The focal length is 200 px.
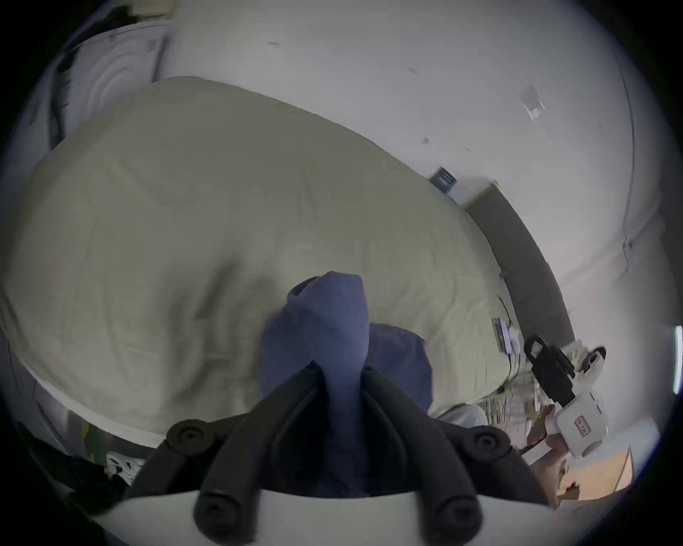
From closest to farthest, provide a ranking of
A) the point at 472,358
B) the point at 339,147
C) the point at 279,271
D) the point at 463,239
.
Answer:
1. the point at 279,271
2. the point at 472,358
3. the point at 339,147
4. the point at 463,239

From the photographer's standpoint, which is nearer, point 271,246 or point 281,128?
point 271,246

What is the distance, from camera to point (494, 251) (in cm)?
97.4

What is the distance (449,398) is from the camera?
35.3 centimetres

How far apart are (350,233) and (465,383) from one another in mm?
467

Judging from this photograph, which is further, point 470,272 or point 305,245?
point 470,272

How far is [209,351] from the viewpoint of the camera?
0.187 m

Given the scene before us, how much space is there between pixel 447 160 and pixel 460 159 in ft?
0.320

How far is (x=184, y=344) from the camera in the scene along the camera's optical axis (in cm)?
17.4

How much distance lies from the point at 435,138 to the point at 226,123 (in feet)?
3.549

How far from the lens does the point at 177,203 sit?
0.237 meters

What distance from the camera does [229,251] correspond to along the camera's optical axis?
25.6 cm

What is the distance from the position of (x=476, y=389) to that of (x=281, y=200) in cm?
66.9

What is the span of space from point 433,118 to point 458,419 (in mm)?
1316

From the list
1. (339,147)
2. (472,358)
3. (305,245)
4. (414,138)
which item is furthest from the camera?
(414,138)

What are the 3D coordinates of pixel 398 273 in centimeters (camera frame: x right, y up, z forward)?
(12.4, 0.1, 43.2)

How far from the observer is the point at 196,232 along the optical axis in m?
0.239

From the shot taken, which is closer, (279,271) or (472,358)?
(279,271)

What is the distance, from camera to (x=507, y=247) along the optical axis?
906mm

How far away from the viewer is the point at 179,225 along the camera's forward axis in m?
0.227

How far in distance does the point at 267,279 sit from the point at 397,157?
3.768 feet

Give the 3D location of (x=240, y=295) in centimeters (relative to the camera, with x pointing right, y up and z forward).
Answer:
(-13.0, -2.8, 23.8)

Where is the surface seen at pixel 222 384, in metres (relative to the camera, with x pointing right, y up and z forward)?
(-0.133, -0.123, 0.176)
